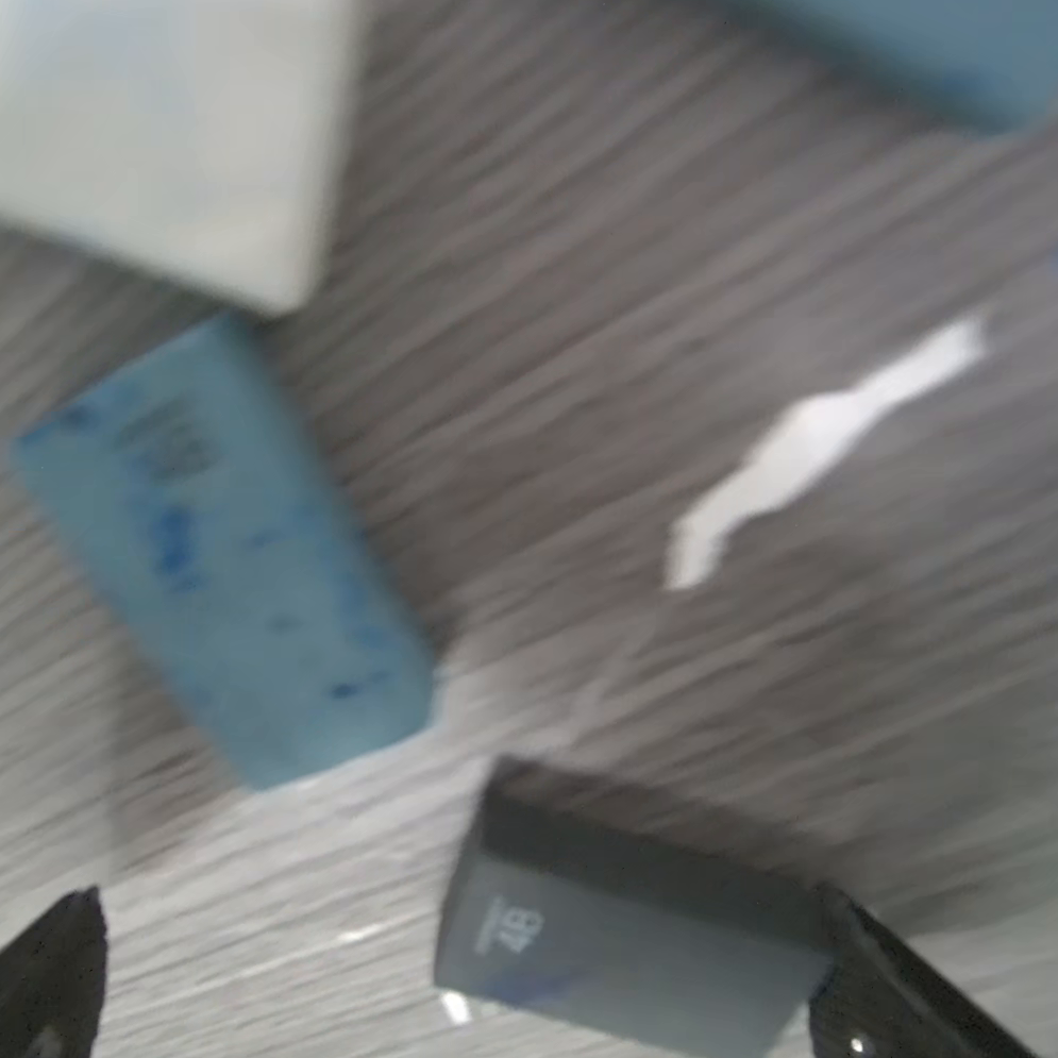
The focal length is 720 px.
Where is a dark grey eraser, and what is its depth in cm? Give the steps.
Position in the image: (661, 945)
Opposite edges: (451, 881), (811, 994)
Size in pixels = sqrt((811 - 451)^2 + (994 - 881)^2) = 377 px
Actual size ≈ 4.5 cm
Depth = focal length * actual size / size in pixels = 720 * 4.5 / 377 = 8.6 cm
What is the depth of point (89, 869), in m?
0.102
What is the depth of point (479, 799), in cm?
8.8
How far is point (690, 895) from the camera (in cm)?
8.5
